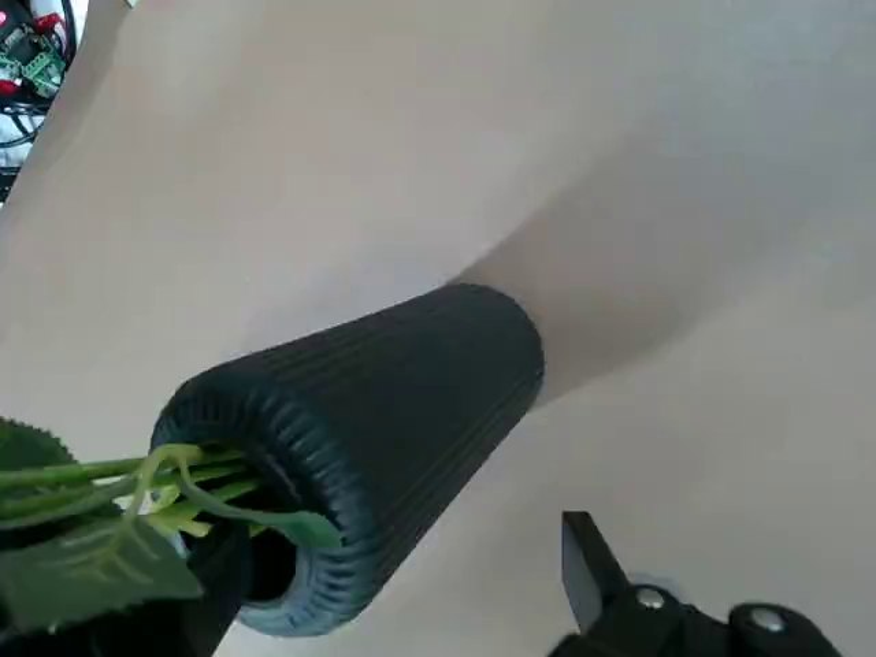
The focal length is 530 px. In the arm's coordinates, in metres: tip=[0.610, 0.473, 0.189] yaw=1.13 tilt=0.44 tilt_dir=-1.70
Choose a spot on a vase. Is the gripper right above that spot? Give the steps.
Vase: at (431, 392)
Going straight down, the gripper lands at: (470, 447)
Error right in the image ~ -0.013 m
Error up in the image ~ 0.021 m
Image right, in the arm's axes = (cos(yaw), sin(yaw)) = (cos(1.13), sin(1.13)) = (0.427, 0.904)
Image up, in the arm's axes = (-sin(yaw), cos(yaw)) = (-0.904, 0.427)
Move = error right * image right + error up * image up = -0.013 * (0.427, 0.904) + 0.021 * (-0.904, 0.427) = (-0.025, -0.003) m
New position = tip + move = (0.610, 0.473) + (-0.025, -0.003) = (0.585, 0.470) m
Distance to move = sqrt((-0.025)**2 + (-0.003)**2) = 0.025 m
Lined up (within 0.02 m)? 0.025 >= 0.02, so no
